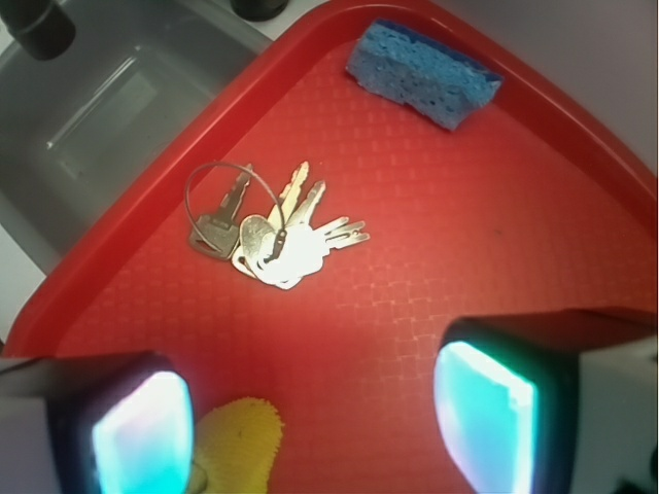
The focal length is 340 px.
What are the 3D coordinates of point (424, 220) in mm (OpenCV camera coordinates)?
(52, -15, 158)

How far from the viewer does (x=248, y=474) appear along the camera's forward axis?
0.12 meters

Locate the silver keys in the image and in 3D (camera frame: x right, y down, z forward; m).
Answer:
(270, 233), at (-0.019, -0.008, 0.153)

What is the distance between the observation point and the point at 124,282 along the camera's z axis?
155 millimetres

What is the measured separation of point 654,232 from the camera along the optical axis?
15.4cm

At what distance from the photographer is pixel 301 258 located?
0.15 metres

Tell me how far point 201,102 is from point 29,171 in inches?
4.94

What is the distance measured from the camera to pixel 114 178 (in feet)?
0.74

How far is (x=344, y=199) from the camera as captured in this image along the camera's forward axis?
0.527ft

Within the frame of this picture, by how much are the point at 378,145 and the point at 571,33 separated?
101 mm

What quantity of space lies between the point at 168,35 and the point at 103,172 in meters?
0.10

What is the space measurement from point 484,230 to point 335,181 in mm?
74

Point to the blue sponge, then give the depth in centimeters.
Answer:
(422,72), 14.8 centimeters

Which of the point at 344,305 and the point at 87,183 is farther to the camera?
the point at 87,183

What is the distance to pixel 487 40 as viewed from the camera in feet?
0.53

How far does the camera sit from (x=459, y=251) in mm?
155

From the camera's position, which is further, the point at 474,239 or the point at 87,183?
the point at 87,183

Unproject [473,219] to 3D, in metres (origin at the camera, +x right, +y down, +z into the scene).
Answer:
(0.075, -0.015, 0.158)
